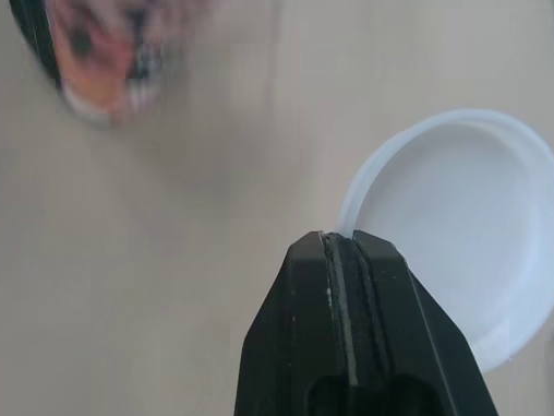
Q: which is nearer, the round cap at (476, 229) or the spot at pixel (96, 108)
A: The round cap at (476, 229) is nearer the lens.
